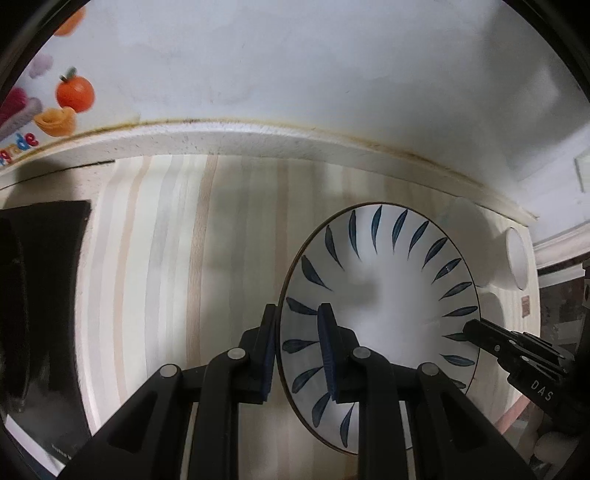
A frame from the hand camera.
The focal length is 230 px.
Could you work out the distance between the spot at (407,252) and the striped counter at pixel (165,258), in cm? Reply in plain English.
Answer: roughly 22.3 centimeters
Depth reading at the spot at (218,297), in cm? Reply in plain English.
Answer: Estimated at 20.0 centimeters.
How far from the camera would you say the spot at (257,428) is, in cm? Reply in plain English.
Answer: I'd say 17.0 centimeters.
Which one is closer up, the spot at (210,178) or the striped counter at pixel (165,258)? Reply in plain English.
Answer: That's the striped counter at pixel (165,258).
